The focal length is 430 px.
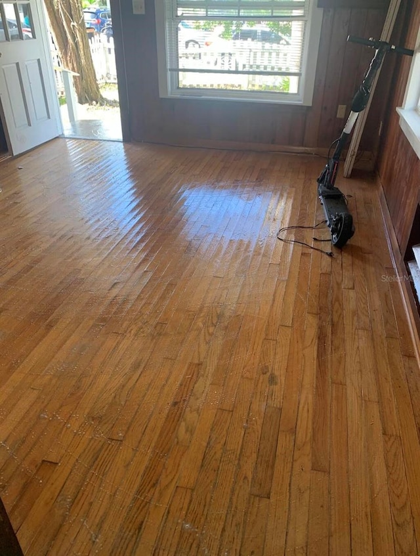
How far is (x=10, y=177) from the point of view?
3924mm

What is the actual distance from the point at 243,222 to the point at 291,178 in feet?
3.55

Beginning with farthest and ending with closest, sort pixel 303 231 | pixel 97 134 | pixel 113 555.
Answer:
pixel 97 134 → pixel 303 231 → pixel 113 555

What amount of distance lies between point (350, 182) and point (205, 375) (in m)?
2.72

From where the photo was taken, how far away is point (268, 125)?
4543mm

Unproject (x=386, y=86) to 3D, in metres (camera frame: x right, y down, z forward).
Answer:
(1.61, -1.74, 3.94)

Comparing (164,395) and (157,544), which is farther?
(164,395)

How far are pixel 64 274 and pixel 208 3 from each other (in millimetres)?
3229

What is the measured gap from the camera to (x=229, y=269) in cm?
255

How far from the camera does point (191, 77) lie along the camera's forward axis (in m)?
4.57

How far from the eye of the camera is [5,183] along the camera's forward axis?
3.80m

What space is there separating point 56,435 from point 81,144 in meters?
4.01

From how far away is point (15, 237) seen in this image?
9.46 ft

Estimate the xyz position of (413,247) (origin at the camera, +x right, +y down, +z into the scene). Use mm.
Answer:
(1108, -168, 2352)

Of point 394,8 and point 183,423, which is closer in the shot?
point 183,423

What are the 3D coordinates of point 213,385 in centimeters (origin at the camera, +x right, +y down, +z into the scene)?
(1, 44, 177)

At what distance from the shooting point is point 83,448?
4.94 feet

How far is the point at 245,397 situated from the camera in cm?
172

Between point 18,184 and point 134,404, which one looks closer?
point 134,404

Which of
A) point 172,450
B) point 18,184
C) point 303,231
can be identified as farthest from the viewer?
point 18,184

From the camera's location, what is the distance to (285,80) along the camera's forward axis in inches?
172

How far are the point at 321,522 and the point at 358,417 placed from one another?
450 mm

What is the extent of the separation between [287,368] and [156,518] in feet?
2.67
